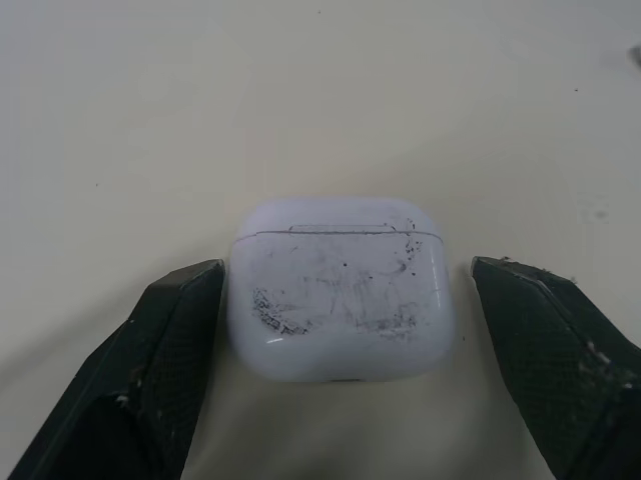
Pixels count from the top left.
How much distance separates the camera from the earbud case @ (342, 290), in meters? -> 0.086 meters
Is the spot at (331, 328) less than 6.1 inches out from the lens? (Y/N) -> Y
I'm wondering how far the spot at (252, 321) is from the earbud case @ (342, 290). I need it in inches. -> 0.8 inches
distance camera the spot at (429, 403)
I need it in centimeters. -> 9.0 centimeters
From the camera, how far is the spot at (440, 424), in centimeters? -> 8.9 centimeters
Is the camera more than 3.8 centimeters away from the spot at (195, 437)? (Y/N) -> Y
